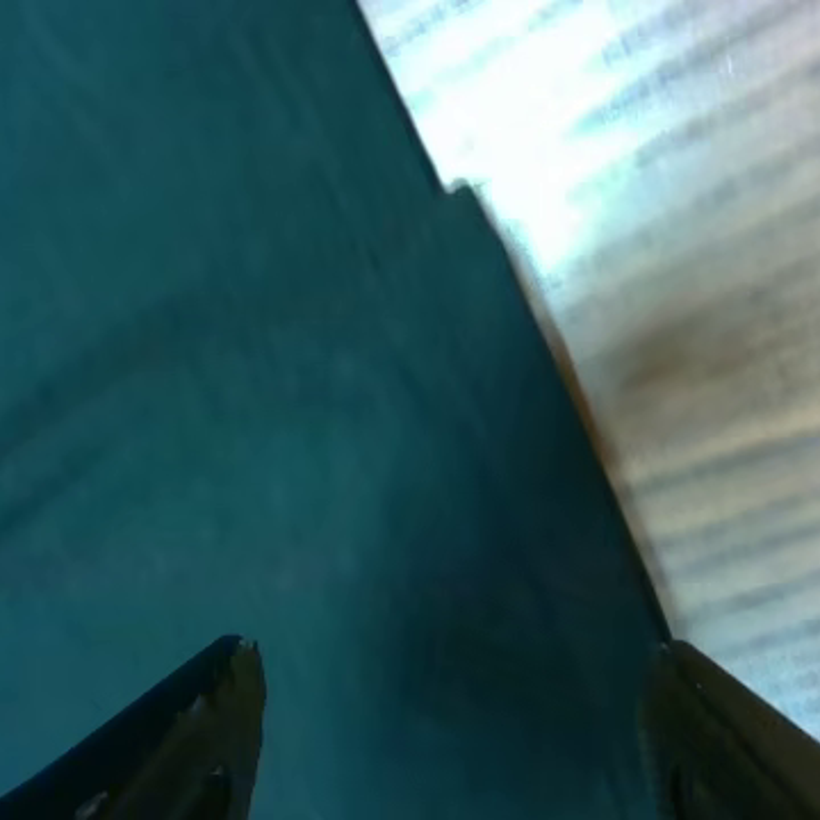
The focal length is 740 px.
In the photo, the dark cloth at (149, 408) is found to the left of the gripper.
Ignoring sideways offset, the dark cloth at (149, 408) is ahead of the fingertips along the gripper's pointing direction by 70 mm.
